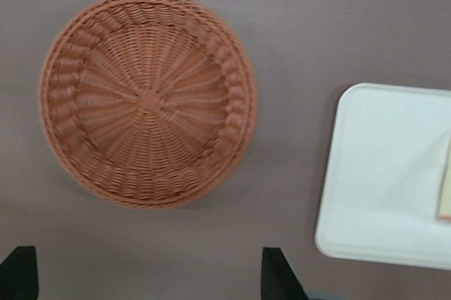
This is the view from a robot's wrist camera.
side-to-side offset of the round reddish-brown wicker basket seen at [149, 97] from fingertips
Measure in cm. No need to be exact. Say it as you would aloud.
left three centimetres
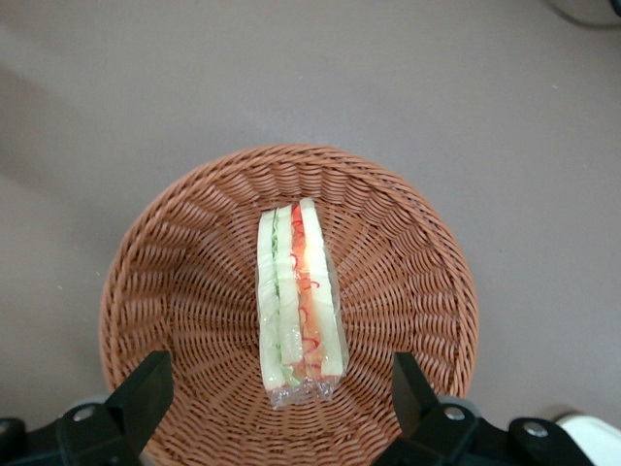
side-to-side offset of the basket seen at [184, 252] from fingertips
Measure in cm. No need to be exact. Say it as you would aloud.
left ten centimetres
